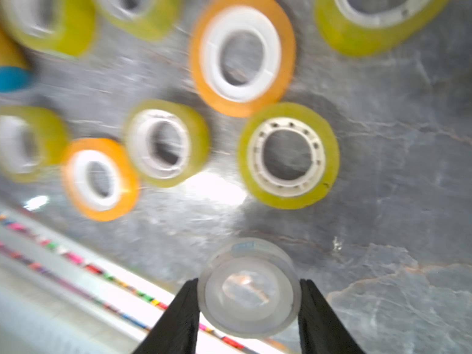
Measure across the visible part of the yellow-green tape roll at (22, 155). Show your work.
True span: about 4.9 cm
Opposite edges: (24, 182), (28, 106)
Span in pixels = sqrt((28 - 24)^2 + (182 - 106)^2) = 76 px
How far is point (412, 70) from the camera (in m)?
0.096
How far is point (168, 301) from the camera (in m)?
0.157
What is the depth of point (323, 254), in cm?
12.3
